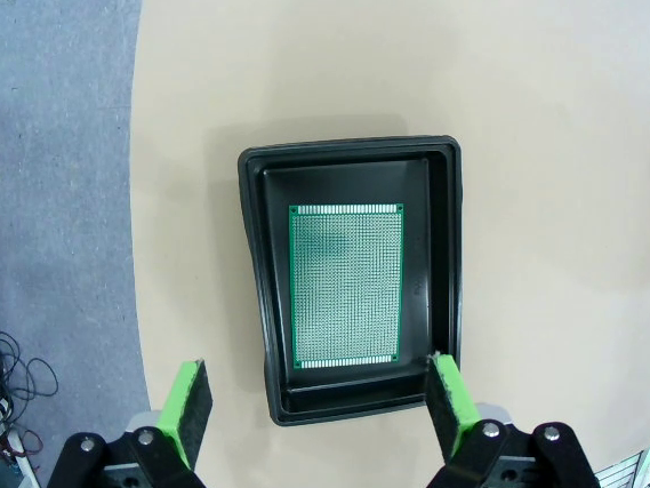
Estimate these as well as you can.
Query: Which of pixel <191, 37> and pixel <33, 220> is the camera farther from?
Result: pixel <33, 220>
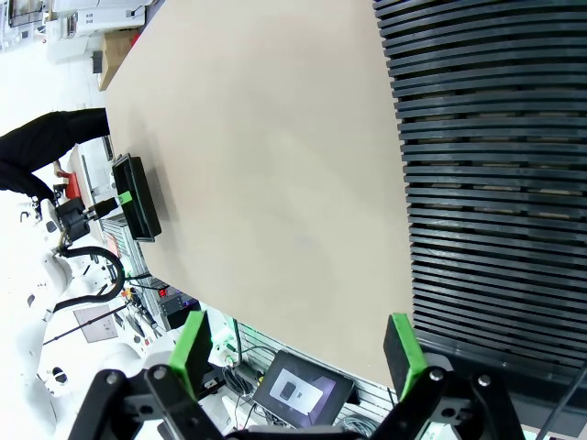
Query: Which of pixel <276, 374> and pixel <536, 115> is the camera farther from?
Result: pixel <276, 374>
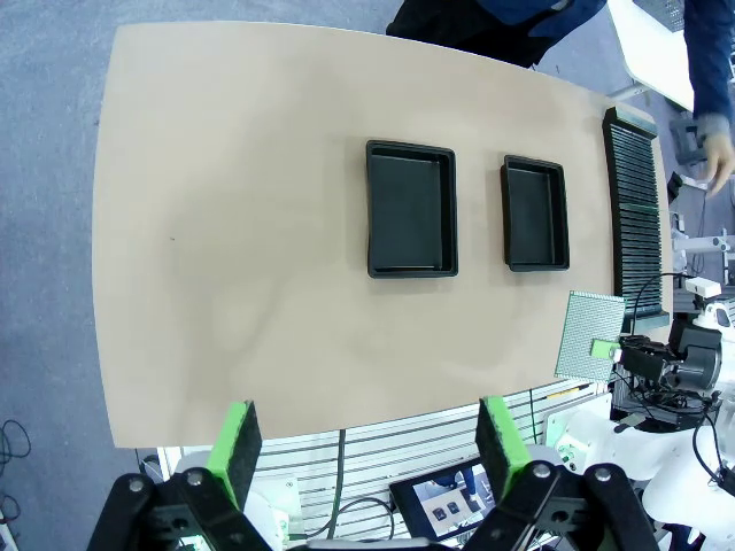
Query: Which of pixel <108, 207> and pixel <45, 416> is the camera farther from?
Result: pixel <45, 416>
